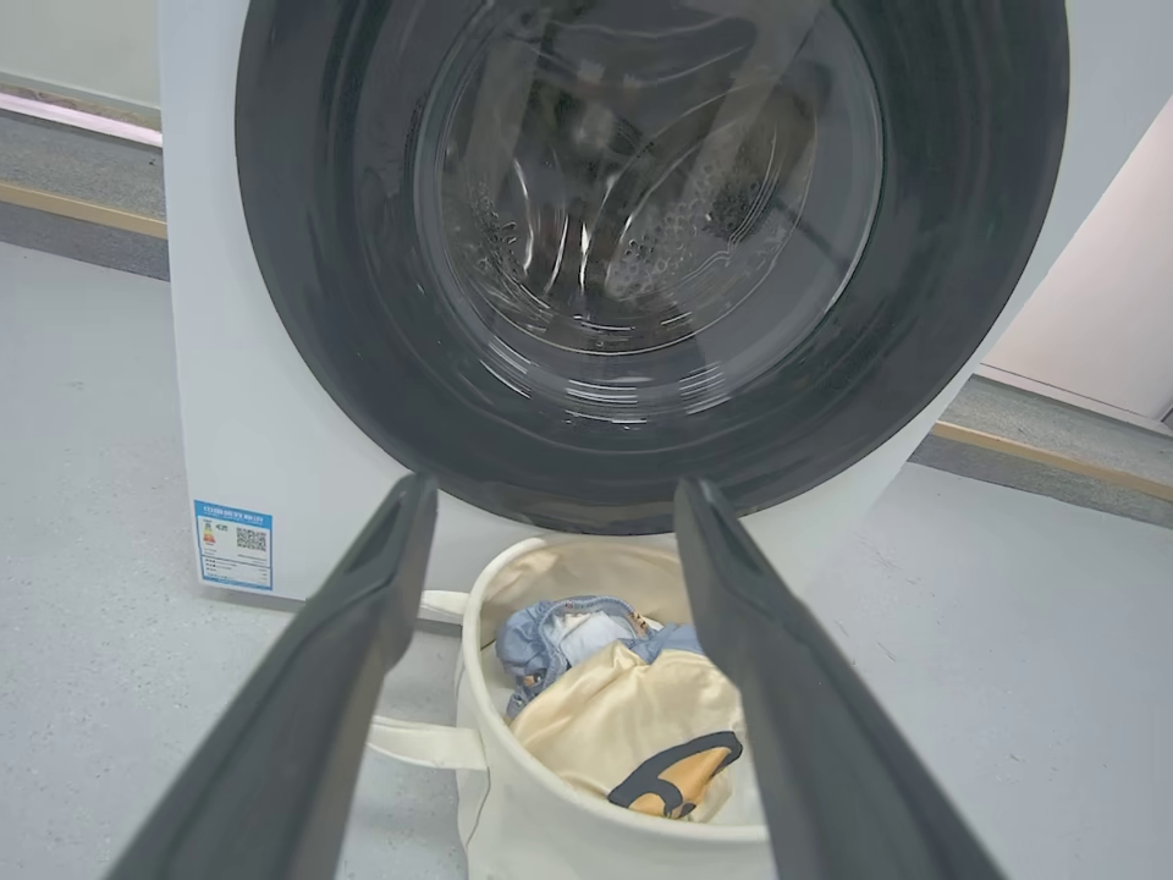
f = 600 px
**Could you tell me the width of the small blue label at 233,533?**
6.8 cm

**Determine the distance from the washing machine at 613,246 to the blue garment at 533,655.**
32.2 cm

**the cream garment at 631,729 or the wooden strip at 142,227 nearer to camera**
The cream garment

